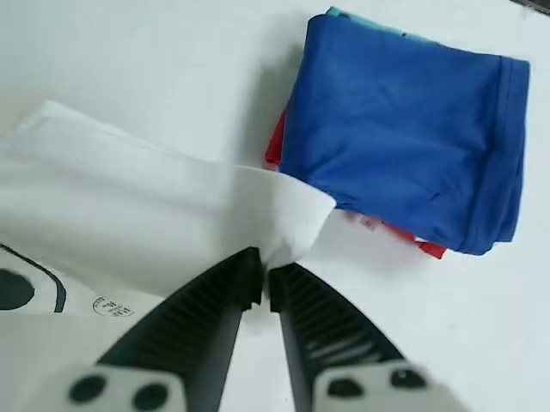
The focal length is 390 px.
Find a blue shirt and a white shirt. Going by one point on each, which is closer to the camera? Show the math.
Blue shirt: at (404, 129), depth ≈ 26.6 cm
White shirt: at (138, 223), depth ≈ 16.9 cm
Compare the depths: 16.9 < 26.6
Answer: white shirt
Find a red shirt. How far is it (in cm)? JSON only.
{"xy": [273, 148], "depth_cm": 28.8}
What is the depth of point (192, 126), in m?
0.298
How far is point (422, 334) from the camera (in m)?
0.313
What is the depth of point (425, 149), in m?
0.267
